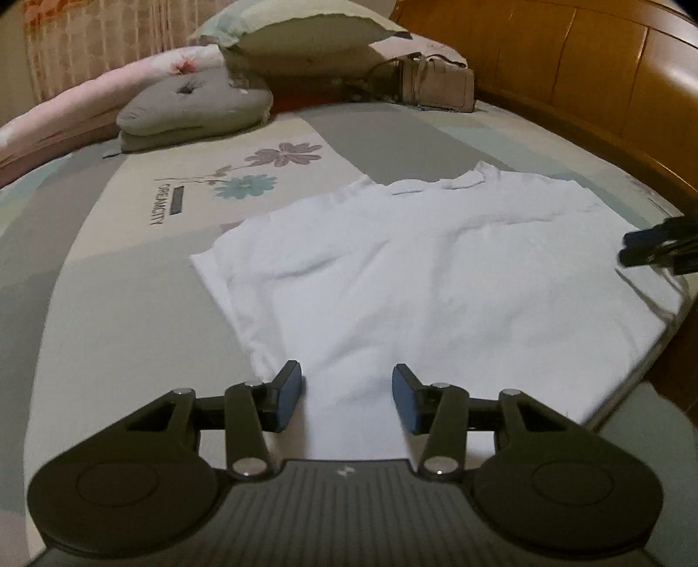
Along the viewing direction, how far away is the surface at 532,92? 0.764 m
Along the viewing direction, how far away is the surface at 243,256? 0.237 m
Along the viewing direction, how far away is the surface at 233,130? 0.510 m
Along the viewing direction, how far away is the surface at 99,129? 0.585 m
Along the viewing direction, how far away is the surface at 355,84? 0.678 m
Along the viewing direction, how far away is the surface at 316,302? 0.205 m
